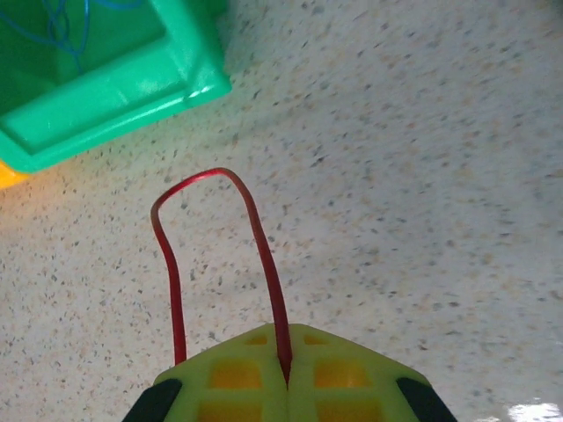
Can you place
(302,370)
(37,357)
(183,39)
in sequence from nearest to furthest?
(302,370) → (183,39) → (37,357)

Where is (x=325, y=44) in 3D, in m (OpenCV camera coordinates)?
(0.019, -0.078, 0.156)

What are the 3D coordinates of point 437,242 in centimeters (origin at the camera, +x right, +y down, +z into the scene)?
(6.4, 1.1, 14.1)

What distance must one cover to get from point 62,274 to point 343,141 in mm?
182

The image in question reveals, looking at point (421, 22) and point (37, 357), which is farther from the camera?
point (37, 357)

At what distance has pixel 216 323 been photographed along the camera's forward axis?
17.3cm

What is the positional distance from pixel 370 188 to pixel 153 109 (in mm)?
98

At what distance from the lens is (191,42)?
0.425 feet

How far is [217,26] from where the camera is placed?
0.570ft

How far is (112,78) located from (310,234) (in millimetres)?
105

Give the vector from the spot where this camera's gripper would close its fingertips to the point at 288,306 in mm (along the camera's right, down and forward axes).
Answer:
(1, 8, 68)

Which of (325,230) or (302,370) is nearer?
(302,370)

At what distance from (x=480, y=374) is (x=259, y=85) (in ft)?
0.517

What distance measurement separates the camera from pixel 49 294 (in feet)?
0.689

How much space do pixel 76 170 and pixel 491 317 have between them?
226 millimetres

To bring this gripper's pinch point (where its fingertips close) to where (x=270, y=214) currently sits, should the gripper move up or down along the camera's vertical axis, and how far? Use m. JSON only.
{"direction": "up", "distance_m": 0.035}

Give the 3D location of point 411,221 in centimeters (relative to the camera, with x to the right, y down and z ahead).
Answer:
(5.4, 0.3, 14.4)

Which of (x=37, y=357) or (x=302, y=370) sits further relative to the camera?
(x=37, y=357)

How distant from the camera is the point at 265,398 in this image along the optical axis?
57 millimetres

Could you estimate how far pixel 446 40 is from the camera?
14.0 centimetres

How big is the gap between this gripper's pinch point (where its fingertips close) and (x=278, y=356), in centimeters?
2.2

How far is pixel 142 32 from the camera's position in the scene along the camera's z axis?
0.185 meters

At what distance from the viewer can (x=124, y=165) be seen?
7.55 inches

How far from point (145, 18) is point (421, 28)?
0.141 m

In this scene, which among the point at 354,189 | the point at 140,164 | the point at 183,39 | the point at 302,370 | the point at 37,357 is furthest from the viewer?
the point at 37,357

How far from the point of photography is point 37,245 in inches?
8.40

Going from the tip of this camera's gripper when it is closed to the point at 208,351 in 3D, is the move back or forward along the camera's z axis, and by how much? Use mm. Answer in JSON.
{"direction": "back", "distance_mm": 19}
